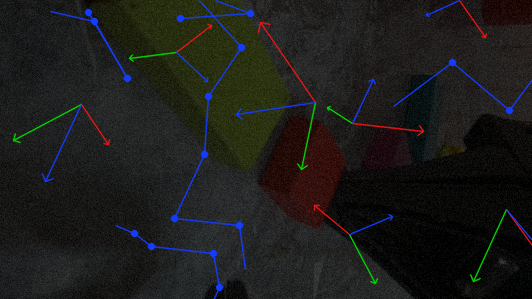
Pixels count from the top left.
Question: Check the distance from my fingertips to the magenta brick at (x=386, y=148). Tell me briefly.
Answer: About 135 mm.

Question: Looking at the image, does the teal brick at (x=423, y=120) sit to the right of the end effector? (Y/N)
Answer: Y

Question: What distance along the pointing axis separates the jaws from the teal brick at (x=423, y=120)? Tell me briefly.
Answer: I'd say 135 mm.

